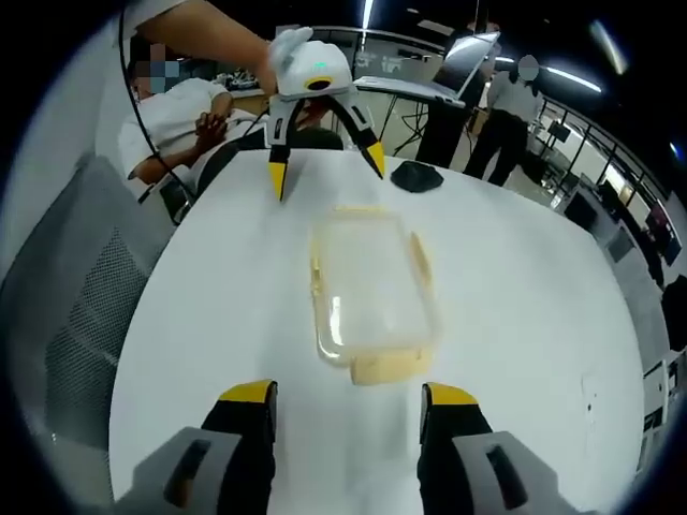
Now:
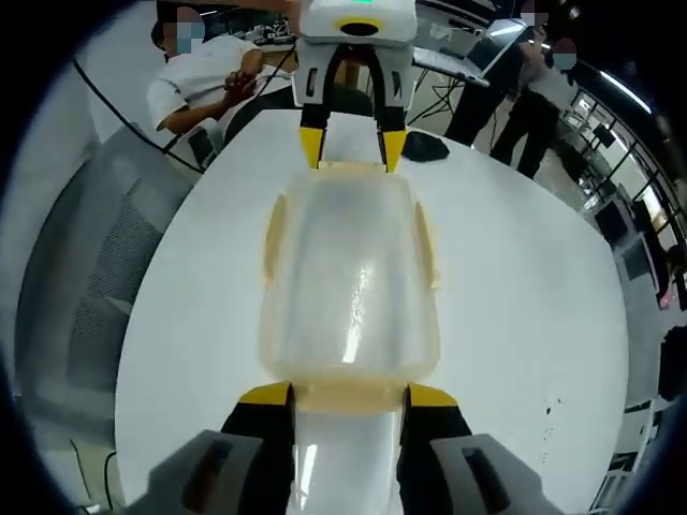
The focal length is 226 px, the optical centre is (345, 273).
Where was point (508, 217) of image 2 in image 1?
[509, 233]
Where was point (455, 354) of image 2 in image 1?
[504, 384]
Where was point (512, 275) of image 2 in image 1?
[529, 289]
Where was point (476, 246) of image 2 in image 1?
[492, 269]
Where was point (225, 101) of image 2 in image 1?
[197, 147]
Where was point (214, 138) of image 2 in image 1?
[187, 188]
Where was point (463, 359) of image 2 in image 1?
[511, 387]
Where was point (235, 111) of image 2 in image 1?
[208, 157]
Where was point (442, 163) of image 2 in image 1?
[435, 191]
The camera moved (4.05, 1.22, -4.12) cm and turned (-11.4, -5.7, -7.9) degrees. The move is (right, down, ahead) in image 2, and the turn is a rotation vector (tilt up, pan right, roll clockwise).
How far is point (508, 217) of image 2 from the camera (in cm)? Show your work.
In image 1: (509, 233)
Lens distortion: too large to triangulate
Depth ≈ 30.1 cm
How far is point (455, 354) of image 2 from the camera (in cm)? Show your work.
In image 1: (504, 384)
Lens distortion: too large to triangulate
Depth ≈ 20.6 cm
